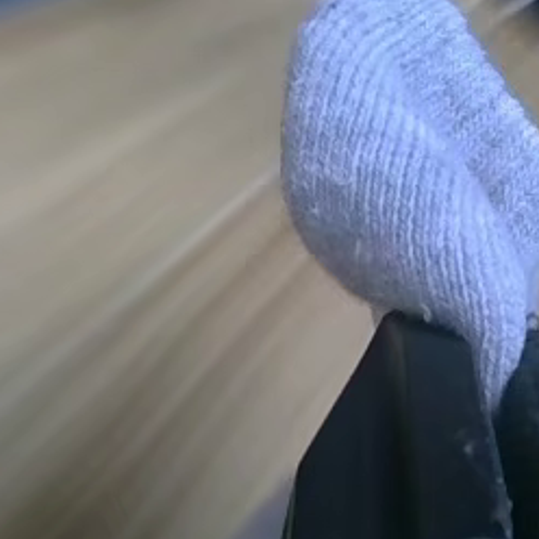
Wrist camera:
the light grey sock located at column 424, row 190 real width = 39mm.
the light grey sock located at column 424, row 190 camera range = 79mm.
